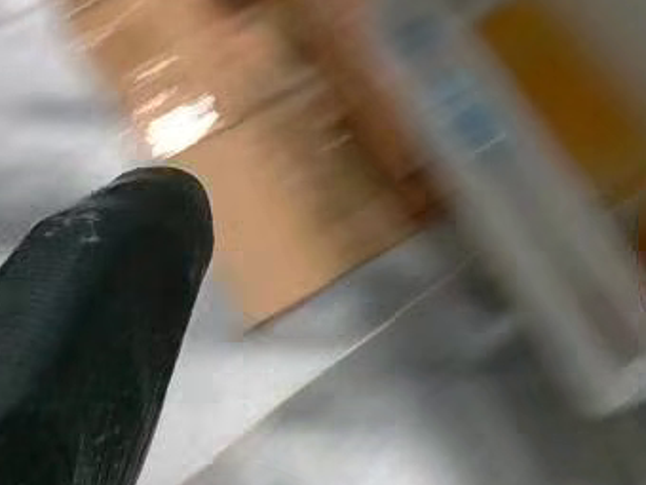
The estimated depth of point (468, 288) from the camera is 0.835 meters.
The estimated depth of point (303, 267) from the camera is 0.842 meters.
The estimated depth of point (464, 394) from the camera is 0.787 meters.
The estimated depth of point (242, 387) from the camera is 0.791 meters.
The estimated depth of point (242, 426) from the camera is 0.772 meters.
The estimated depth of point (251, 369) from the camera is 0.799 meters.
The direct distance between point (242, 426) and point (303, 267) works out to 0.173 meters.
